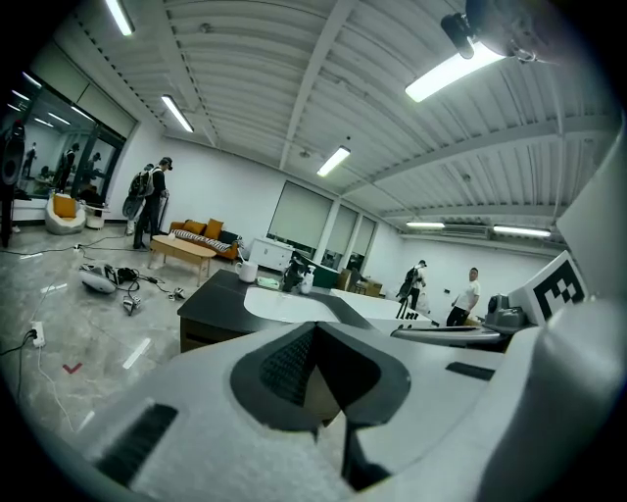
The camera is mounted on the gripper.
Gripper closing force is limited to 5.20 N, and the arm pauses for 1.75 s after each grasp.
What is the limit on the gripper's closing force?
5.20 N
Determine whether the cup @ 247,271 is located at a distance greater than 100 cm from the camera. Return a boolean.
false
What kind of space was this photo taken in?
It was taken in a large indoor room with white walls and a shiny grey floor.
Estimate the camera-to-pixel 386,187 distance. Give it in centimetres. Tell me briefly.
Somewhere near 322 cm.
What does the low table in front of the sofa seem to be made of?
It seems to be made of light-coloured wood.
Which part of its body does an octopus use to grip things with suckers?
An octopus grips things with the suckers on its arms.
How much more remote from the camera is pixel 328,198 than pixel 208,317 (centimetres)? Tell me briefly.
That's about 416 cm.
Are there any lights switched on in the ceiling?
Yes, several long ceiling lights are switched on.
